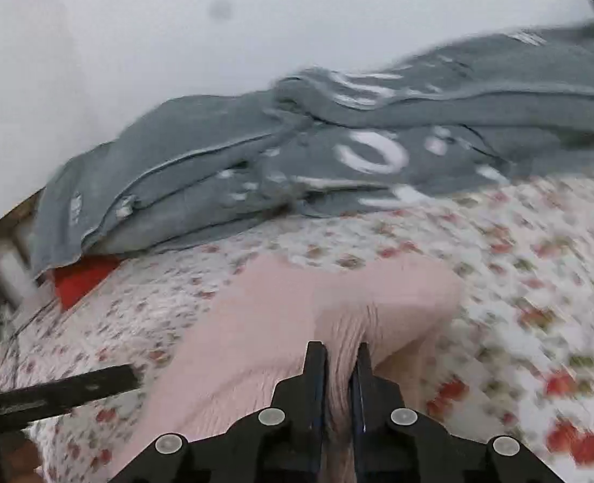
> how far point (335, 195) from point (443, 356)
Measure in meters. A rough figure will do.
0.35 m.
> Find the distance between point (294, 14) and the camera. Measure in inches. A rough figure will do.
27 in.
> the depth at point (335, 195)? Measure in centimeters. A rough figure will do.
52 cm.
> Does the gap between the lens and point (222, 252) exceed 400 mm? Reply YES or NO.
YES.
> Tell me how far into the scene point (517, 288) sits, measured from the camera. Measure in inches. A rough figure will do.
9 in.
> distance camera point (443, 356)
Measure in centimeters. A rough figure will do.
21 cm.
